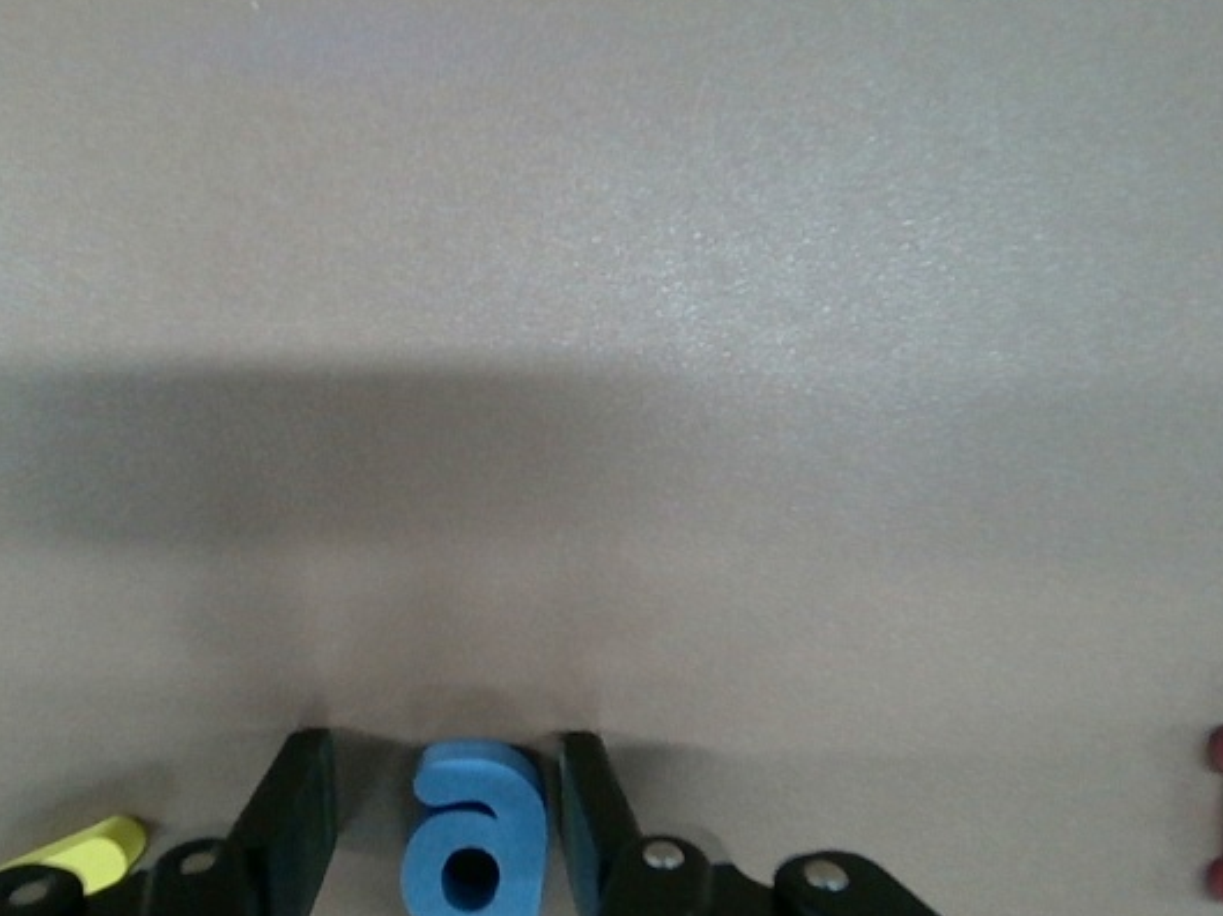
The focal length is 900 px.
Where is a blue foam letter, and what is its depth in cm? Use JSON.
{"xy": [477, 850], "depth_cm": 15.5}
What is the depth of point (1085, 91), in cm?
14.1
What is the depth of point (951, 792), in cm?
15.3
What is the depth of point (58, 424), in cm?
14.9
